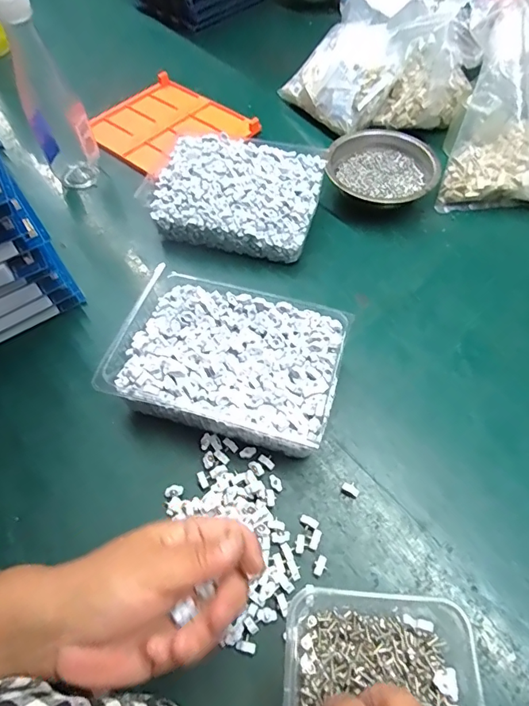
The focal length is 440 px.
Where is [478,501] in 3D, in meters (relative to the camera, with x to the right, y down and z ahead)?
(0.166, 0.115, 0.341)

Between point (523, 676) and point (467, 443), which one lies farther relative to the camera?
point (467, 443)

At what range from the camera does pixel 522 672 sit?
0.287 m

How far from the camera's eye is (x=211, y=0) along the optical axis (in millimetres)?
724

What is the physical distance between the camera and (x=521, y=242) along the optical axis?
48.9 centimetres

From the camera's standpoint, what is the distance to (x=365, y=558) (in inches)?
12.76

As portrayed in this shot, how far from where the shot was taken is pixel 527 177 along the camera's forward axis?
0.486 m

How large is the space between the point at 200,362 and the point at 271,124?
0.423 m

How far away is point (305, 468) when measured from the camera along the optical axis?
360 millimetres

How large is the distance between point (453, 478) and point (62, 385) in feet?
1.140

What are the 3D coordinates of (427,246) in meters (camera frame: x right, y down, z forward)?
(0.180, -0.118, 0.486)

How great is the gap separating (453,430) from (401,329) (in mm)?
108

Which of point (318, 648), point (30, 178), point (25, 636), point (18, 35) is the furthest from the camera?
point (30, 178)

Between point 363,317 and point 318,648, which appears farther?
point 363,317

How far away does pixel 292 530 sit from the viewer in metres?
0.332

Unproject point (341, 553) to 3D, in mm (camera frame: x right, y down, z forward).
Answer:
(57, 147, 325)

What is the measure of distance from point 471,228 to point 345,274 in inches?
6.47

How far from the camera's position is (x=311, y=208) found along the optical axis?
46.1 cm

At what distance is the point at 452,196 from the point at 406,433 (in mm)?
297

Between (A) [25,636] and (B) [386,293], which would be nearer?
(A) [25,636]

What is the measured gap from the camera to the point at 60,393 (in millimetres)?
399

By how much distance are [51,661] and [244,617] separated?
0.388ft

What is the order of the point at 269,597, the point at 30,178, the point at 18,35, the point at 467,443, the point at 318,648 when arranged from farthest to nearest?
the point at 30,178 > the point at 18,35 > the point at 467,443 > the point at 269,597 > the point at 318,648
